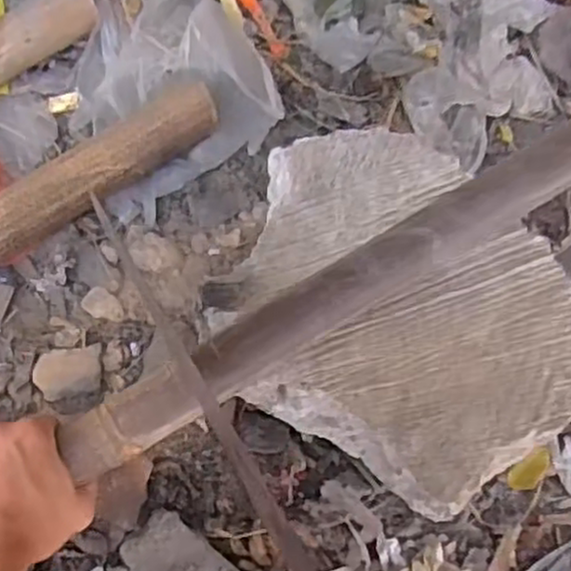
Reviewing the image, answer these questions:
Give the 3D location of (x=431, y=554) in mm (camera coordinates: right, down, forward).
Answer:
(117, 216, 594)

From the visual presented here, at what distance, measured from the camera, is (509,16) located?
755 mm

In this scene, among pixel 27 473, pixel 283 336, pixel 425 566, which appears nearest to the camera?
pixel 27 473

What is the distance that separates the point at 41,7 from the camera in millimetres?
628

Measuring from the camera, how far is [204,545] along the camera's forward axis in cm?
54.4

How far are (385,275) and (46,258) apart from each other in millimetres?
278

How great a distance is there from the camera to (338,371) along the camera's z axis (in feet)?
1.844

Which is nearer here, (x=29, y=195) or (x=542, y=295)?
(x=29, y=195)

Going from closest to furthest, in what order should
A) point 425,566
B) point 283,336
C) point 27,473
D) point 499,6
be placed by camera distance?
point 27,473, point 283,336, point 425,566, point 499,6

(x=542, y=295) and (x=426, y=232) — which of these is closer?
(x=426, y=232)

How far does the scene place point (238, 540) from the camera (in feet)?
1.865

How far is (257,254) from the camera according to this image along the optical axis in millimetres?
586

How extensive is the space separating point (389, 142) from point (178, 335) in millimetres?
225

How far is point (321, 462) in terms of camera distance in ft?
1.995

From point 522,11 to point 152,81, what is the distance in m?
0.352

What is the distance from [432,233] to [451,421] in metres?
0.138

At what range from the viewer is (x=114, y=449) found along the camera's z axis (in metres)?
0.488

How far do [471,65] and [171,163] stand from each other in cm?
29.3

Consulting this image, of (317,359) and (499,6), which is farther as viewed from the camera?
(499,6)

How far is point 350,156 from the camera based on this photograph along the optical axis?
613mm

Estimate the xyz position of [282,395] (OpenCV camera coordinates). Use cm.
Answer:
(-0.3, 8.6, 57.3)

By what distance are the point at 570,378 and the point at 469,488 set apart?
0.409ft

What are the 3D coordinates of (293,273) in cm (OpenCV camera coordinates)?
(0.5, -0.8, 58.5)
